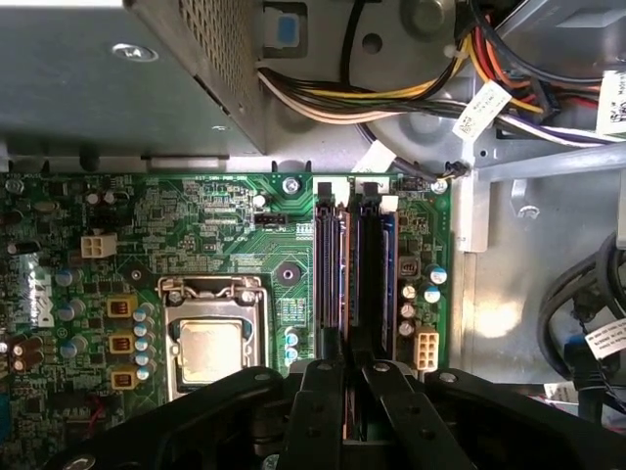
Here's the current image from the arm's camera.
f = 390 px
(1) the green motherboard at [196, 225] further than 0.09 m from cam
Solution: Yep.
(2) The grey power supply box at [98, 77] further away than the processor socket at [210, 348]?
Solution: Nope.
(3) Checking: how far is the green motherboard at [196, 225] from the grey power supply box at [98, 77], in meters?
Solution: 0.122 m.
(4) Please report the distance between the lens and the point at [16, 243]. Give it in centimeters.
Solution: 18.7 cm.
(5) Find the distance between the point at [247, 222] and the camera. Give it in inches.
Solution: 7.4 in.
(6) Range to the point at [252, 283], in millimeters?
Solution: 190 mm.
